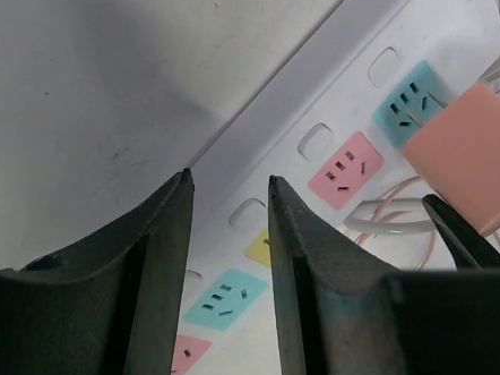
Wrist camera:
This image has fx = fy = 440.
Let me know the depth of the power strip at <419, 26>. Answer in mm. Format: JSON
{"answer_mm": 178}
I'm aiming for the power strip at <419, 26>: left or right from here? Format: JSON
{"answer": "right"}
